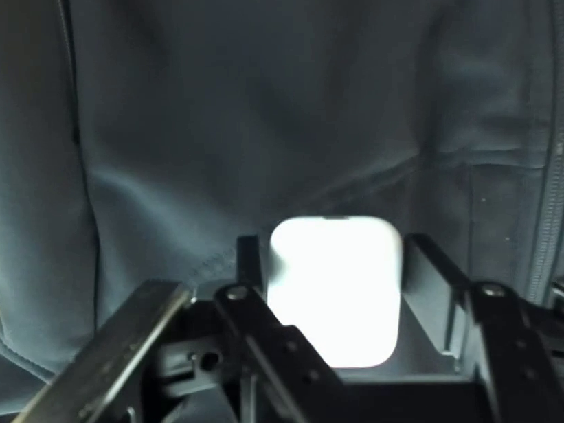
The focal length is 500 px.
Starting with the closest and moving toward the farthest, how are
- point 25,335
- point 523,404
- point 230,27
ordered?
1. point 523,404
2. point 230,27
3. point 25,335

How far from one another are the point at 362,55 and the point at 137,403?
132 millimetres

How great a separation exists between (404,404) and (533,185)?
0.438 ft

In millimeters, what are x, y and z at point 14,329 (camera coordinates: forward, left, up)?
(191, 105, -47)

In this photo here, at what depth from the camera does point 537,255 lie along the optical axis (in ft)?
0.68

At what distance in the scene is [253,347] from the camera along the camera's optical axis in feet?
0.31

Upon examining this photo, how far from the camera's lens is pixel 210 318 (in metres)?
0.12

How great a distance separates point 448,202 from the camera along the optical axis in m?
0.20

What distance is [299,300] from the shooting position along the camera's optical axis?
0.18 meters

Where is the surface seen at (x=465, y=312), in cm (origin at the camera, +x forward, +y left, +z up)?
(12.4, -4.4, -2.4)

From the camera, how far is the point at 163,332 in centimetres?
10.6

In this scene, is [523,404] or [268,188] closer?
[523,404]

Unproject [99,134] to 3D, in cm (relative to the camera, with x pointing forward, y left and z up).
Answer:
(16.8, 6.2, 2.6)

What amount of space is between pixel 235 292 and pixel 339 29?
0.10 metres

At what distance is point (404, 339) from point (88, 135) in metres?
0.15

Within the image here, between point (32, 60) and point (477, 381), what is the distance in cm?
15.3

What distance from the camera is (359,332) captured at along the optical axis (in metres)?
0.18

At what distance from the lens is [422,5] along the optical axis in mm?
172

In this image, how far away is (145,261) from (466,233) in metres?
0.12

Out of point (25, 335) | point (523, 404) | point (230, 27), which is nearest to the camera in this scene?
point (523, 404)

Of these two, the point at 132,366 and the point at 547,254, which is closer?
the point at 132,366

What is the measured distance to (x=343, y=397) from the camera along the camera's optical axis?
0.08 metres

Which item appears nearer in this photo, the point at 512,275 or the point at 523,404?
the point at 523,404
